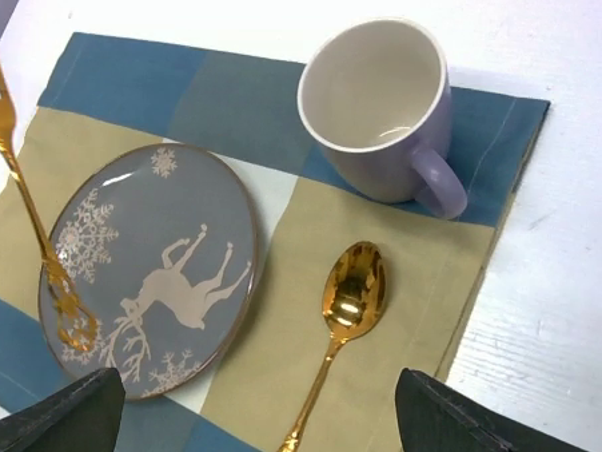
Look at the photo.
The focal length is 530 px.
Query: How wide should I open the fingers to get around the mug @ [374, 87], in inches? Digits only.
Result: 3.0
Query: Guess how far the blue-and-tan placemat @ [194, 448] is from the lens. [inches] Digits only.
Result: 15.2
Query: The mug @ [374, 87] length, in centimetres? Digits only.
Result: 10.8
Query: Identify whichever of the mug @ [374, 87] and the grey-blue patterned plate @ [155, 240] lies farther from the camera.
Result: grey-blue patterned plate
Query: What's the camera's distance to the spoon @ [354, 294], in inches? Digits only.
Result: 13.4
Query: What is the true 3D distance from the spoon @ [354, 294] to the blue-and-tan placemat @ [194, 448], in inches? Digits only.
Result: 6.4
